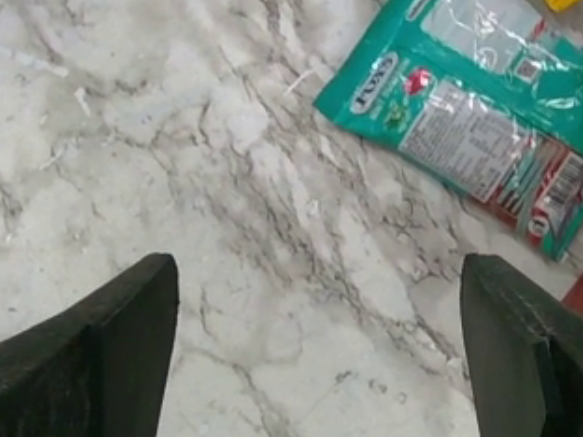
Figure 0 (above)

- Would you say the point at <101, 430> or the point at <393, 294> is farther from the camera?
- the point at <393, 294>
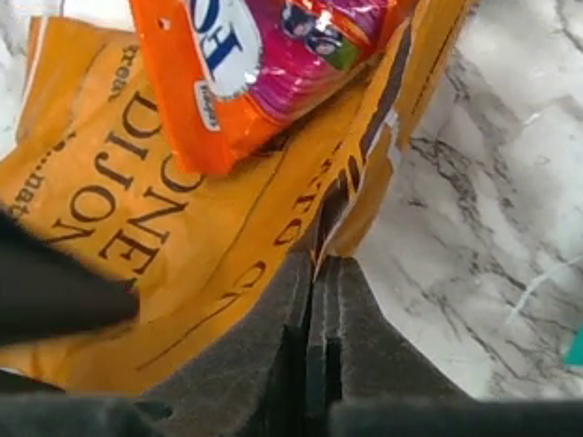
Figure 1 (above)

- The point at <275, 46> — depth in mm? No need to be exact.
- 268 mm
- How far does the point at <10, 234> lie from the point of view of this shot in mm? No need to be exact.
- 163 mm
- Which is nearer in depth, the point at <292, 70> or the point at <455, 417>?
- the point at <455, 417>
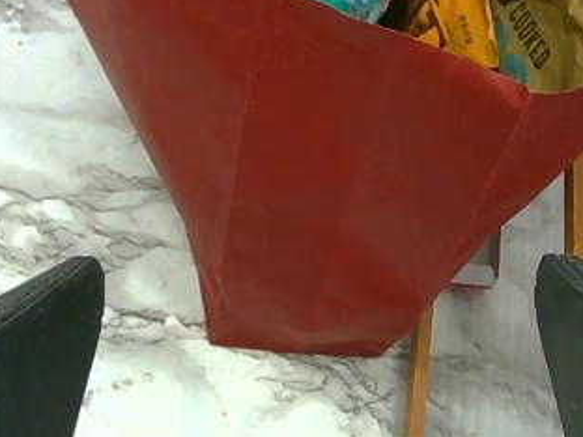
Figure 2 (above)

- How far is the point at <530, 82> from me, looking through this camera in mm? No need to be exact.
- 357 mm
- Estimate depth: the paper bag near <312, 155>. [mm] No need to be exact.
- 329 mm
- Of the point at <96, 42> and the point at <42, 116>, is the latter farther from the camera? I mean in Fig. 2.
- yes
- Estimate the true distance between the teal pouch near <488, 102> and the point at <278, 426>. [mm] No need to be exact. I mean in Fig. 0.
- 220 mm
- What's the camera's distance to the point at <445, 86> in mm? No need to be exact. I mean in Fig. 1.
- 292 mm
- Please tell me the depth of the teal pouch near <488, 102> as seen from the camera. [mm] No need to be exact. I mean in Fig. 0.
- 408 mm
